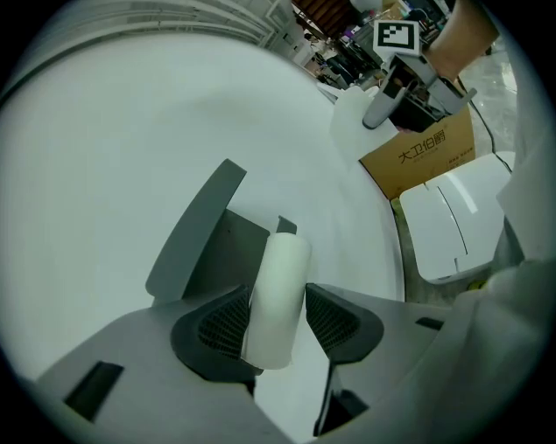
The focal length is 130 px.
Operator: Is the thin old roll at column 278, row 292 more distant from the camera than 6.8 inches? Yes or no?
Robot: No.
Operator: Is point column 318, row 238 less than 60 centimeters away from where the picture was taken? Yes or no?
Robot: Yes.
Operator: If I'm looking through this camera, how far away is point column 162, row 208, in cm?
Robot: Roughly 13.7 centimeters.
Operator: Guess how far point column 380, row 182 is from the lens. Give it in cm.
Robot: Roughly 83.7 centimeters.
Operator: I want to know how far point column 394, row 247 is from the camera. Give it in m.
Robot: Roughly 0.675 meters.
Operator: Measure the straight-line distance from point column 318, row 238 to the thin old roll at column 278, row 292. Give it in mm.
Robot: Roughly 212 millimeters.
